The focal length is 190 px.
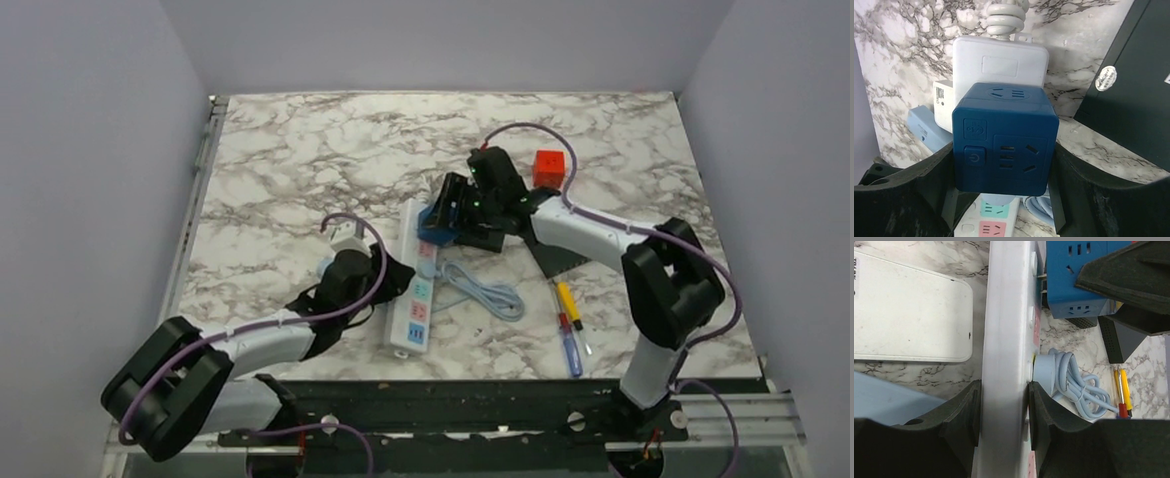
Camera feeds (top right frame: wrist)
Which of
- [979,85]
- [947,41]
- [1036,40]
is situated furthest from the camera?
[947,41]

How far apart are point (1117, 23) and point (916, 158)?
0.444 m

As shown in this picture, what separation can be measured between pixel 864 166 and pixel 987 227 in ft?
1.829

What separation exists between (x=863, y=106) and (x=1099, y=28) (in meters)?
0.625

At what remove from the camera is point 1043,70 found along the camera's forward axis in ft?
0.499

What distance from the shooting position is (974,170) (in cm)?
11.5

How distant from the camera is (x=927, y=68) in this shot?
1.031 ft

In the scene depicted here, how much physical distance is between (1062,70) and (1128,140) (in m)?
0.086

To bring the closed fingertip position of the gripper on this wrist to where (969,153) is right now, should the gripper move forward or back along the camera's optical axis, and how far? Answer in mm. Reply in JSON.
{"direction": "back", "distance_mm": 38}

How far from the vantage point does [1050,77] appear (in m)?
0.197

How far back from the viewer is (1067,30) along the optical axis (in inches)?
6.89

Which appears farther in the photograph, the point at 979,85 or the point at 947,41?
the point at 947,41

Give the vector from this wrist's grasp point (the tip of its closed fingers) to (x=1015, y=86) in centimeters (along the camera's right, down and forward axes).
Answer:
(0.7, -4.6, 0.4)

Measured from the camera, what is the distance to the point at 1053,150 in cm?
11.0

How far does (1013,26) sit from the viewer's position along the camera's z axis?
0.511ft

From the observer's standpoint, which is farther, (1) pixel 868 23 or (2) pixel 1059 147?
(1) pixel 868 23

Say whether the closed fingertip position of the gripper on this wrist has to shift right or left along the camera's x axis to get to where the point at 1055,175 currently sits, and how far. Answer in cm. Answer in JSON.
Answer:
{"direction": "right", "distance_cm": 3.1}

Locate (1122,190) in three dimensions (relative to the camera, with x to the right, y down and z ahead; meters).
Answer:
(0.026, 0.017, 0.046)

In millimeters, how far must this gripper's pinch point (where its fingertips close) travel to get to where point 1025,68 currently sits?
62

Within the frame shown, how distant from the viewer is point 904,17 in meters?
0.313

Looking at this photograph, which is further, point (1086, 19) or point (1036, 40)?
point (1036, 40)

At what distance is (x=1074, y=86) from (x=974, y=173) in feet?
0.410

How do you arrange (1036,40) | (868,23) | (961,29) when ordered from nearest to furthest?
1. (1036,40)
2. (961,29)
3. (868,23)

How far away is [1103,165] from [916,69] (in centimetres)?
32.3

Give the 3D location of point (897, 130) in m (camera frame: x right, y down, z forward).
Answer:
(-0.274, 0.026, 0.452)

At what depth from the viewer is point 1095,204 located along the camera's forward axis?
6.1 centimetres

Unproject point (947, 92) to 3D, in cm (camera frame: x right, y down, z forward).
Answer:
(-8.9, -3.8, 26.3)
